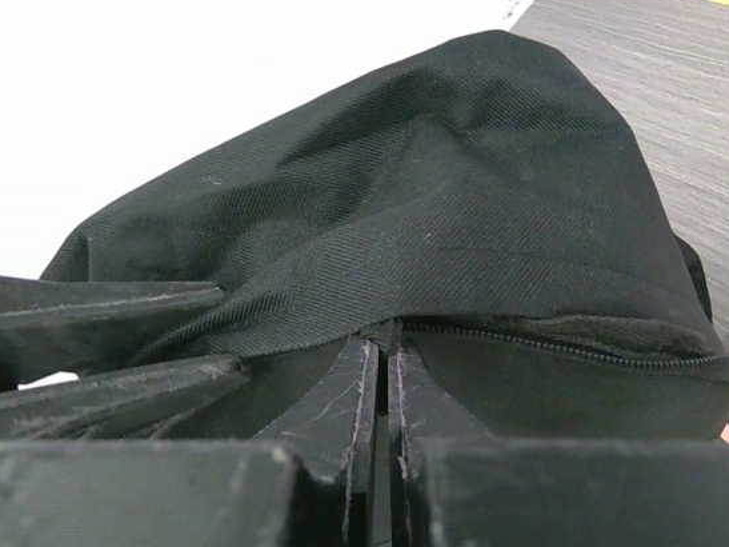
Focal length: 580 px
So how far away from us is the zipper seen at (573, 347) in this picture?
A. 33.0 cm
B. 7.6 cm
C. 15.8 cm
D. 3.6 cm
C
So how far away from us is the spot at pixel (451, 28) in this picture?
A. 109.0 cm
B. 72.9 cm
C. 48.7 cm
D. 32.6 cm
B
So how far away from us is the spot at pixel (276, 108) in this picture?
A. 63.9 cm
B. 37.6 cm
A
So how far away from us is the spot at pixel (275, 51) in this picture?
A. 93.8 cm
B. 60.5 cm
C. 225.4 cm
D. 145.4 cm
B
